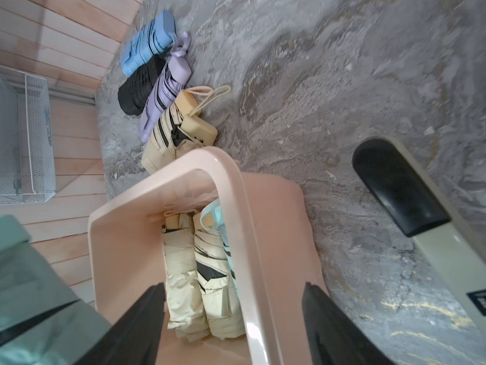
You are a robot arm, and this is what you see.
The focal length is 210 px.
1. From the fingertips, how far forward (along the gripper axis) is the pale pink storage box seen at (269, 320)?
0.5 cm.
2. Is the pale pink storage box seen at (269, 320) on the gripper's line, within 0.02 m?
Nope.
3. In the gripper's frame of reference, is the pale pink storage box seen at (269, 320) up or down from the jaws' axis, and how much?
2.6 cm down.
